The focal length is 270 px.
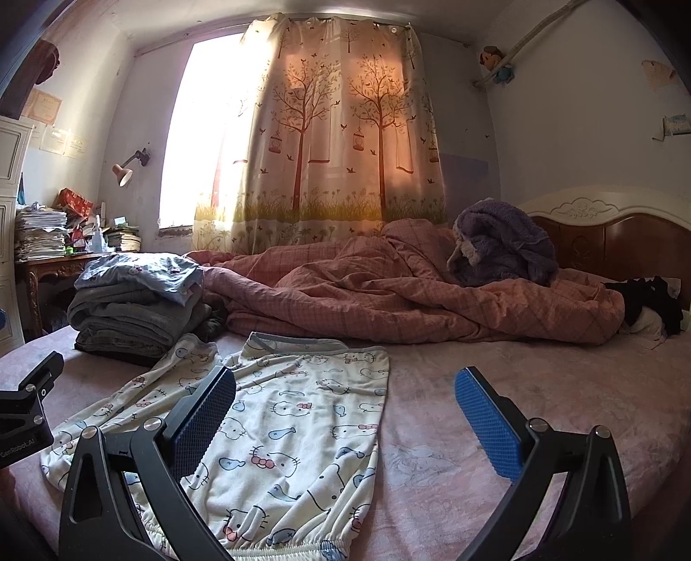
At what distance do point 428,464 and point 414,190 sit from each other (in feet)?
4.858

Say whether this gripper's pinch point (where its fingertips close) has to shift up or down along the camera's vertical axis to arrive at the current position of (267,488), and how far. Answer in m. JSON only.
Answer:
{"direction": "down", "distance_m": 0.127}

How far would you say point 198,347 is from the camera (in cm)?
43.0

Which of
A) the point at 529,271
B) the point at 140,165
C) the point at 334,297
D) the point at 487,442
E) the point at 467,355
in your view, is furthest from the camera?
the point at 140,165

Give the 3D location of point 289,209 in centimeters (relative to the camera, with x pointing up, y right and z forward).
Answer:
(46.4, -31.9, 142.6)

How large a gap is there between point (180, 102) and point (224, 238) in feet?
3.647

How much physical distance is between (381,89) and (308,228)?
104.0cm

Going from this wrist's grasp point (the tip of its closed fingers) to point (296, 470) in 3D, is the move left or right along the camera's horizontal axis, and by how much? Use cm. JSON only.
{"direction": "left", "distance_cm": 4.6}

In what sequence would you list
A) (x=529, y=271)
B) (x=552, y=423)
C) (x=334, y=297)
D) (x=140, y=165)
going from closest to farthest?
1. (x=552, y=423)
2. (x=334, y=297)
3. (x=529, y=271)
4. (x=140, y=165)

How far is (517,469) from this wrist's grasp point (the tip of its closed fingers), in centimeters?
9.3

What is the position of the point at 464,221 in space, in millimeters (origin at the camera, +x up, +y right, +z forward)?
(230, 392, 794)

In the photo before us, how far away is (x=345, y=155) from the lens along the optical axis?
1.279 metres

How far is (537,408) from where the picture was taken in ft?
0.829

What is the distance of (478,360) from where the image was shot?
0.431 meters

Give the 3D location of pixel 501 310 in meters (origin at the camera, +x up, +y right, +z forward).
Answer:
(-0.041, 0.345, 0.515)

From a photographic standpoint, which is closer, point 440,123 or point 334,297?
point 334,297

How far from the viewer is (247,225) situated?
1.356m

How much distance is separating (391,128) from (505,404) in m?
1.673

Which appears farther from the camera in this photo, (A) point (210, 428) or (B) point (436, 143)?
(B) point (436, 143)

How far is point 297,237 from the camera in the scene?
4.592 feet

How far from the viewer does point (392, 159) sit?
1402mm

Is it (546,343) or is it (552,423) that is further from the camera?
(546,343)

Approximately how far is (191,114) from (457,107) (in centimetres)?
181.0

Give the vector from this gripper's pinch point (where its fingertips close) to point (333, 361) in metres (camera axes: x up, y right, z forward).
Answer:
(-0.086, -0.023, 0.322)

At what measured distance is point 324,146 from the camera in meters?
1.321

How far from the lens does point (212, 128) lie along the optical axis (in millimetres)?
1227

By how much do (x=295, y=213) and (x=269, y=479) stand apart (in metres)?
1.398
